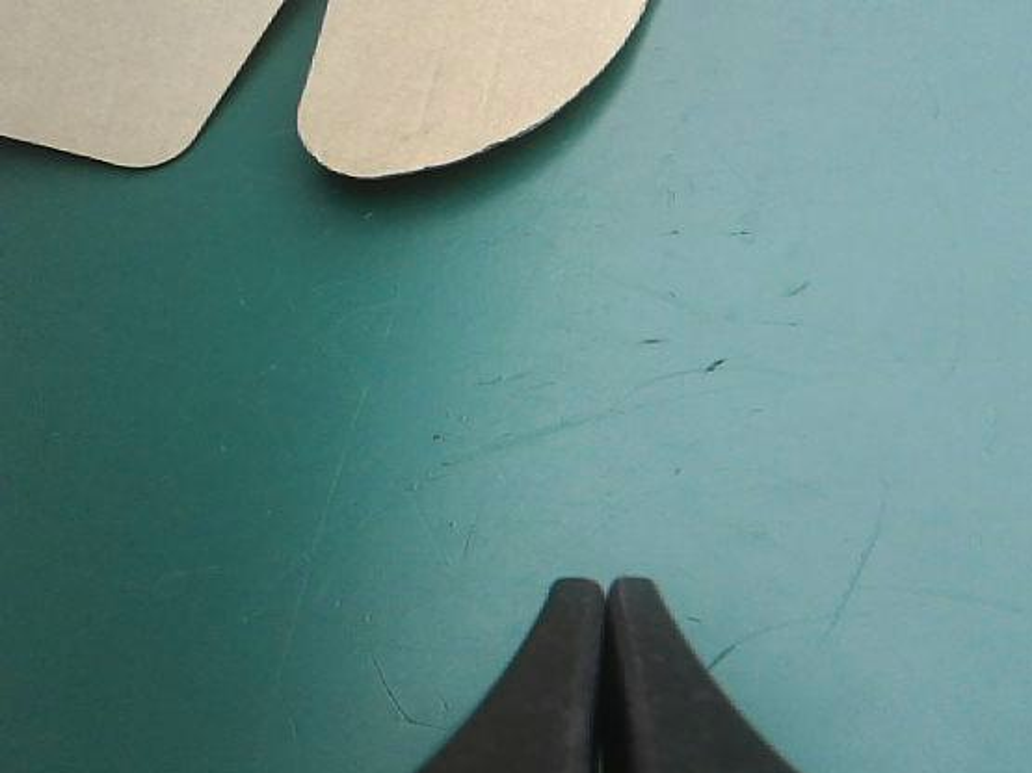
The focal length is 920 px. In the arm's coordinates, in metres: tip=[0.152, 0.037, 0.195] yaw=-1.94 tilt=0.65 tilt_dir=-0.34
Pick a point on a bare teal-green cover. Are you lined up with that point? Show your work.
Bare teal-green cover: pixel (839, 370)
Spot straight below the gripper: (602, 659)
Error right in the image ~ 0.063 m
Error up in the image ~ 0.078 m
Image right, in the arm's axes = (cos(yaw), sin(yaw)) = (cos(-1.94), sin(-1.94)) = (-0.361, -0.933)
Image up, in the arm's axes = (-sin(yaw), cos(yaw)) = (0.933, -0.361)
Move = error right * image right + error up * image up = 0.063 * (-0.361, -0.933) + 0.078 * (0.933, -0.361) = (0.050, -0.087) m
New position = tip + move = (0.152, 0.037) + (0.050, -0.087) = (0.202, -0.050) m
Distance to move = sqrt(0.050**2 + (-0.087)**2) = 0.100 m
Lined up (within 0.02 m)? 0.100 >= 0.02, so no
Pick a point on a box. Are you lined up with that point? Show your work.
Box: pixel (449, 75)
Spot straight below the gripper: (602, 659)
Error right in the image ~ -0.049 m
Error up in the image ~ 0.165 m
Image right, in the arm's axes = (cos(yaw), sin(yaw)) = (cos(-1.94), sin(-1.94)) = (-0.361, -0.933)
Image up, in the arm's axes = (-sin(yaw), cos(yaw)) = (0.933, -0.361)
Move = error right * image right + error up * image up = -0.049 * (-0.361, -0.933) + 0.165 * (0.933, -0.361) = (0.172, -0.014) m
New position = tip + move = (0.152, 0.037) + (0.172, -0.014) = (0.324, 0.023) m
Distance to move = sqrt(0.172**2 + (-0.014)**2) = 0.173 m
Lined up (within 0.02 m)? 0.173 >= 0.02, so no
